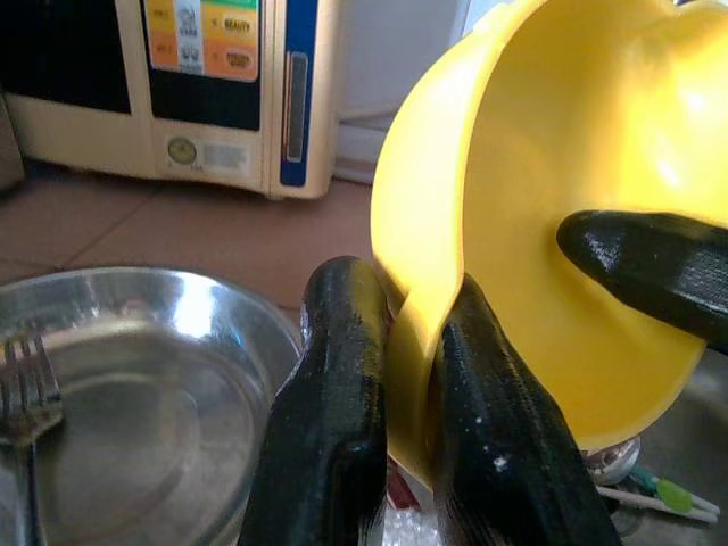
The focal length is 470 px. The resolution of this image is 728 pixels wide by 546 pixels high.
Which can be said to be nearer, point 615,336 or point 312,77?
point 615,336

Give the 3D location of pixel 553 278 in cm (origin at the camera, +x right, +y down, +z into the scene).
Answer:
(6.5, 0.2, 16.1)

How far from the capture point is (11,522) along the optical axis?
5.79 inches

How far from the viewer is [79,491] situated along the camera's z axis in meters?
0.16

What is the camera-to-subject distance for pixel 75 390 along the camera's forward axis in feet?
0.64

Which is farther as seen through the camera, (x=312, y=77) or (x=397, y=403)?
(x=312, y=77)

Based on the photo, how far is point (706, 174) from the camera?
14.5 centimetres

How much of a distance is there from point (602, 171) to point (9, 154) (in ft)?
1.15

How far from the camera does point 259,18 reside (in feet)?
0.91

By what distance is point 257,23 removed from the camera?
0.28 meters

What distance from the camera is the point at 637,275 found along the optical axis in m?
0.14

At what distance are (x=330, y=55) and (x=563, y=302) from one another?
22.0cm

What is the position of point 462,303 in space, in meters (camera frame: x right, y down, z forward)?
(0.015, 0.005, 0.074)

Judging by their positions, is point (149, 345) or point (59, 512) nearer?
point (59, 512)

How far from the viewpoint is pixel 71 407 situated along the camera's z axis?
0.19 m

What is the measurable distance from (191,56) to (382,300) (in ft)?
0.90

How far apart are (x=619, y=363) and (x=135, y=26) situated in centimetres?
31.3

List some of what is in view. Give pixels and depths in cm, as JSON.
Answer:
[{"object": "steel bowl", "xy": [149, 388], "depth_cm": 20.3}, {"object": "fork", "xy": [23, 393], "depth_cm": 18.3}]
